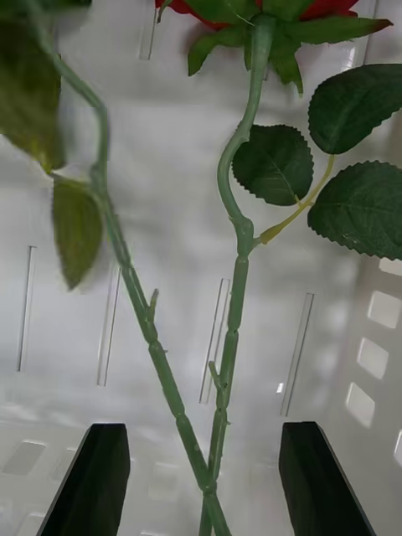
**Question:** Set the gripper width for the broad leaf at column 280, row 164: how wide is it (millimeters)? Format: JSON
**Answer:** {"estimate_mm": 34}

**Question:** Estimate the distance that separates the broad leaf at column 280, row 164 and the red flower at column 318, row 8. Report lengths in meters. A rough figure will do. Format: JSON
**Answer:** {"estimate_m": 0.06}

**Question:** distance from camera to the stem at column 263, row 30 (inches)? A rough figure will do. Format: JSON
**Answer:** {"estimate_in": 5}

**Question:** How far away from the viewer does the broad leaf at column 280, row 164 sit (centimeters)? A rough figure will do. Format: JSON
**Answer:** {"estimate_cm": 14}

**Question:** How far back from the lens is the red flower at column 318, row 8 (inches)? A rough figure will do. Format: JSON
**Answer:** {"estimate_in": 5}

